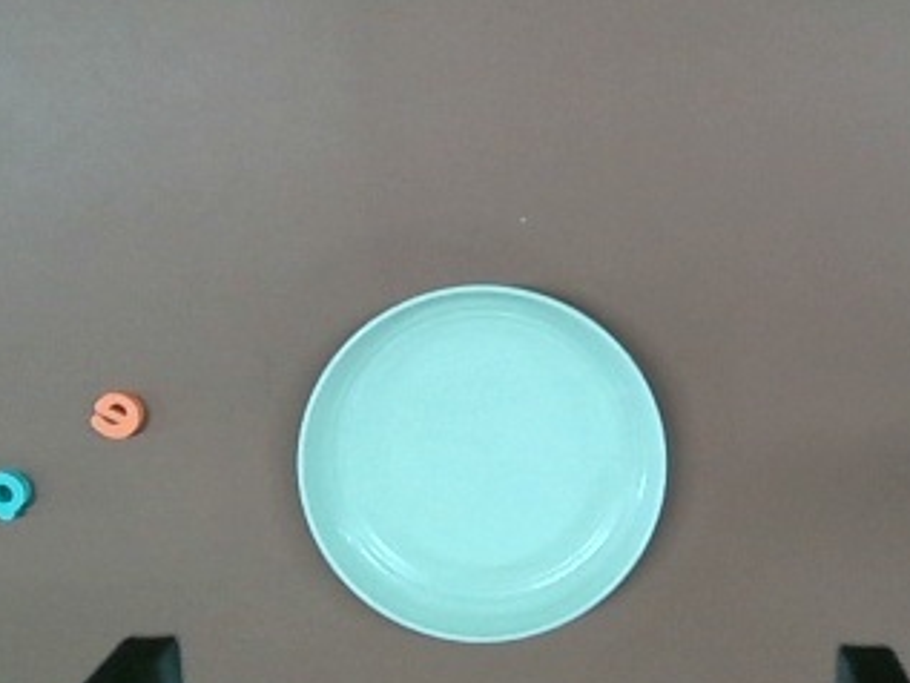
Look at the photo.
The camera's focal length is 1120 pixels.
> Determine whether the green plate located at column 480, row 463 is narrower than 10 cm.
no
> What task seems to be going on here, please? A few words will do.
Possibly placing toy letters on a plate
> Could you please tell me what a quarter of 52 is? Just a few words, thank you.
It is 13
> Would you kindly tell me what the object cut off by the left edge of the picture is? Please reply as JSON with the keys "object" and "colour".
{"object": "small rounded letter-shaped piece", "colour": "blue"}
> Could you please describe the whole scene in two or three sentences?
A round, empty plate in a pale turquoise colour rests on a plain grey-brown surface. To its left are two small letter-shaped pieces, an orange one like a letter e and a blue one cut off by the edge of the picture. Two dark gripper tips show at the bottom corners.
